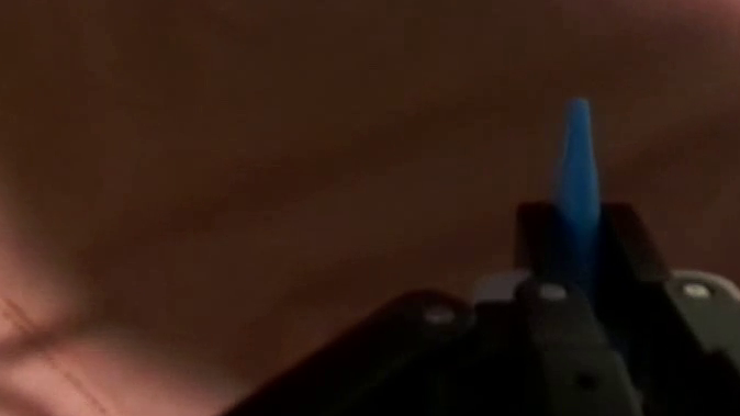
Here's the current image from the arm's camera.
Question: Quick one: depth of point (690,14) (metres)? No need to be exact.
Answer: 0.19

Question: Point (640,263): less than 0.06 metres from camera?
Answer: no

